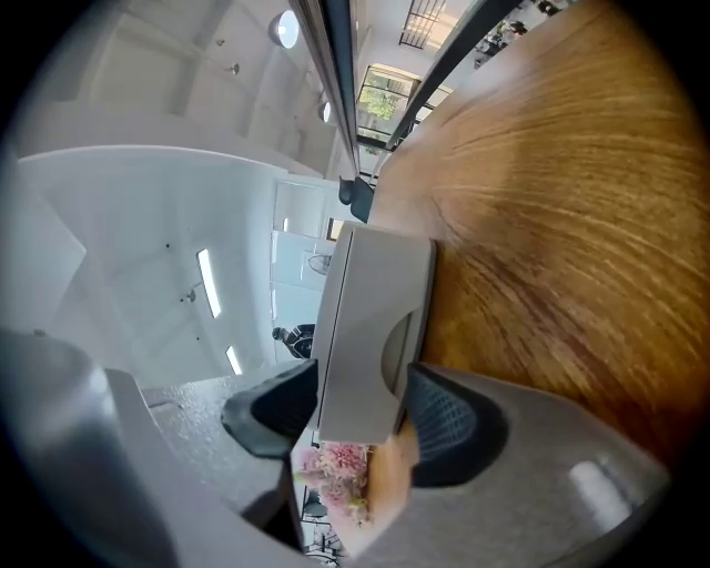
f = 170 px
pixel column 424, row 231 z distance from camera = 0.17 m
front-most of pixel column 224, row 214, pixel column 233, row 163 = Pixel column 233, row 163
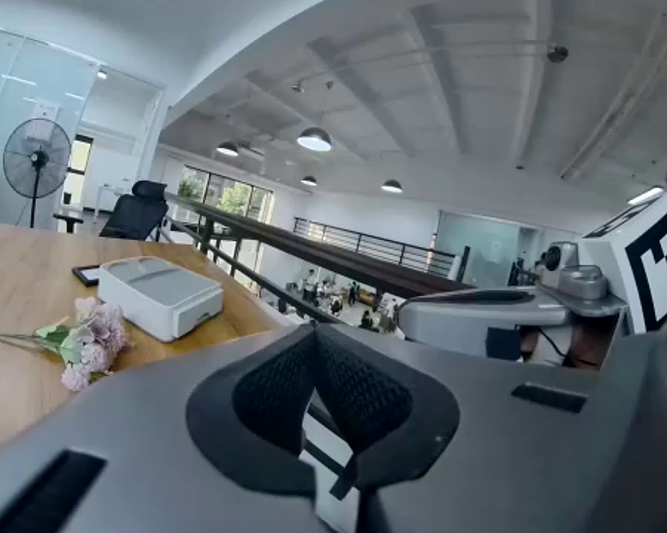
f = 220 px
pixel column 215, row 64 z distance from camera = 1.31 m
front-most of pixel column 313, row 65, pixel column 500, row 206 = Pixel column 313, row 65
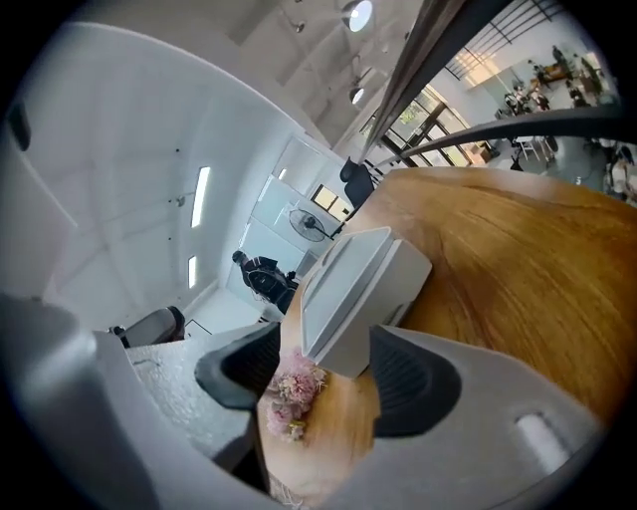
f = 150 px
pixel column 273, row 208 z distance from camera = 3.18 m
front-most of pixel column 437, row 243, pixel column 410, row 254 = Pixel column 410, row 254
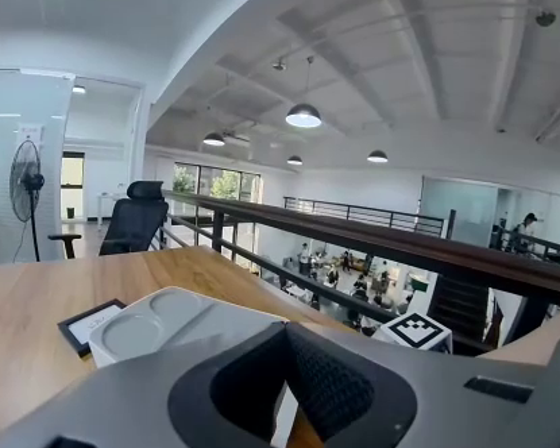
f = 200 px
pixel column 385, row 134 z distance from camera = 5.54 m
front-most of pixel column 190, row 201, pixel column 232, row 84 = Pixel column 190, row 201
